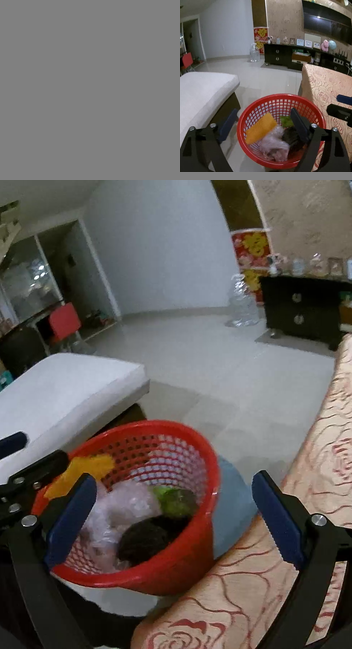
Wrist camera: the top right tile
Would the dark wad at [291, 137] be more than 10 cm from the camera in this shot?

Yes.

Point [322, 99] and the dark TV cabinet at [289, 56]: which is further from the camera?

dark TV cabinet at [289, 56]

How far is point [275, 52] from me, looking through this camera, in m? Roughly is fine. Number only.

1.35

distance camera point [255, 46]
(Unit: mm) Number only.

1683

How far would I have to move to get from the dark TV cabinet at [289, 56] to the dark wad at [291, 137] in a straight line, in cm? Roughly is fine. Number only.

137

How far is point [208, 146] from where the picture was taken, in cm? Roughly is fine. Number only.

4

